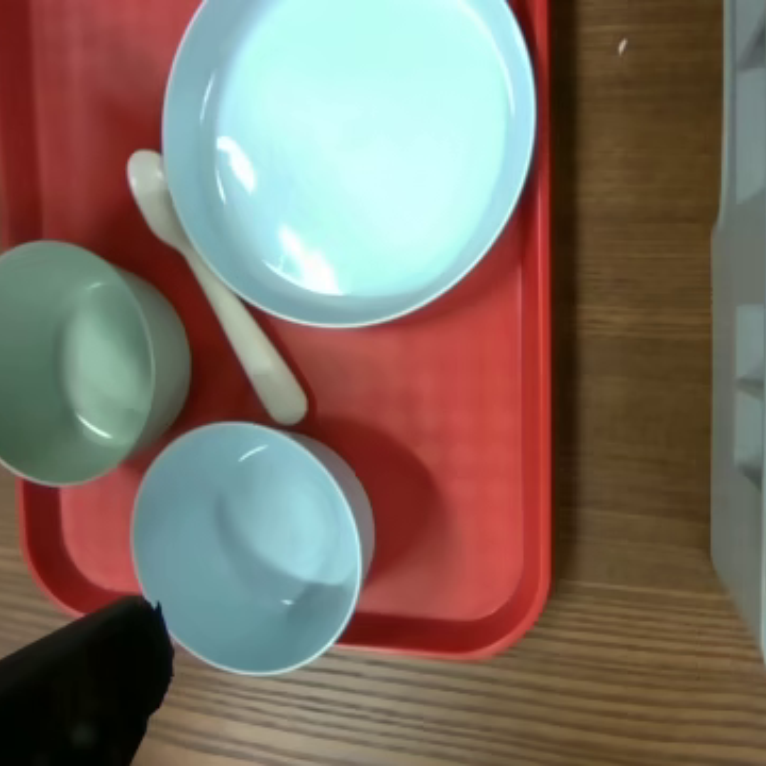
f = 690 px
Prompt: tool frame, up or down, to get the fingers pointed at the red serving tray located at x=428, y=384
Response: down

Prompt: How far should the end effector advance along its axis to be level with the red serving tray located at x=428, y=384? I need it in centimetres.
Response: 23.5 centimetres

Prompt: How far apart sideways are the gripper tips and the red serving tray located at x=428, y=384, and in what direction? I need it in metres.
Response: left 0.029 metres

